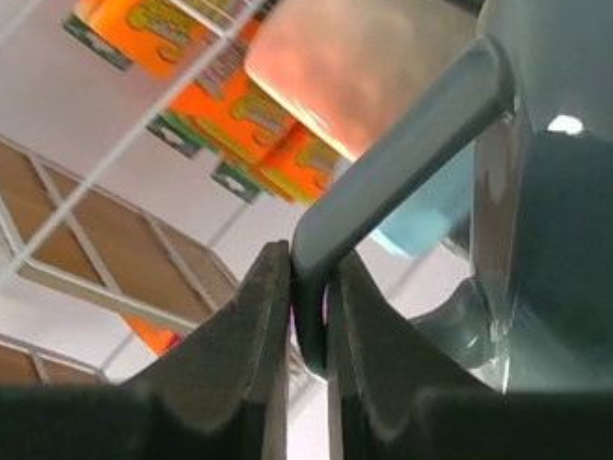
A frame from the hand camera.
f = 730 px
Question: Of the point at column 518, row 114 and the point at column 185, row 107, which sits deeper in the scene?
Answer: the point at column 185, row 107

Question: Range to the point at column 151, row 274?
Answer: 54.4 cm

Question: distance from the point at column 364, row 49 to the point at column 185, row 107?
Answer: 31.8 cm

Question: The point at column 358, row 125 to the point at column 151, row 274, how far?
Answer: 28.0 cm

